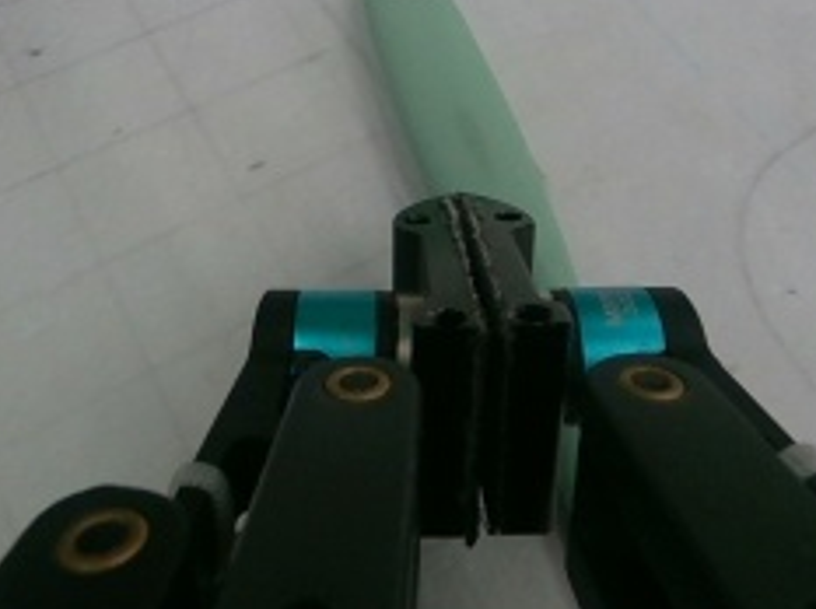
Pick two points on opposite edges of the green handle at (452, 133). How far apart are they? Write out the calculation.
True span ≈ 1.7 cm
Edge pixels: (415, 152), (506, 106)
Span in the image = √((506 − 415)² + (152 − 106)²) = 102 px
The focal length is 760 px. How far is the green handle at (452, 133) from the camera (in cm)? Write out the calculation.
Depth = focal length × true span / span in the image = 760 × 1.7 / 102 = 12.7 cm
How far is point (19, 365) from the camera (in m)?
0.107
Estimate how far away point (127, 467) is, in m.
0.100
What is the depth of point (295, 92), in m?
0.130
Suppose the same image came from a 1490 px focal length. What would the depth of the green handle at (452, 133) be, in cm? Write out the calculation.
Depth = focal length × true span / span in the image = 1490 × 1.7 / 102 = 24.8 cm
